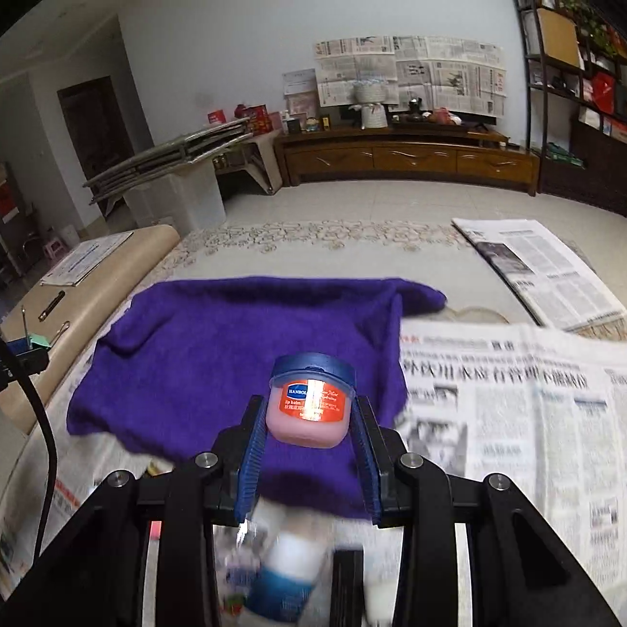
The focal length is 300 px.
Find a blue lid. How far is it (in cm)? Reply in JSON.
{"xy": [318, 362], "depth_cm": 11.5}
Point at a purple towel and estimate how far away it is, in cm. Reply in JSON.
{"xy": [176, 371], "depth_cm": 30.1}
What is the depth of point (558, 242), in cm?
35.8
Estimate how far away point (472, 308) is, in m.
0.296
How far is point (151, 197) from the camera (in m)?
1.325
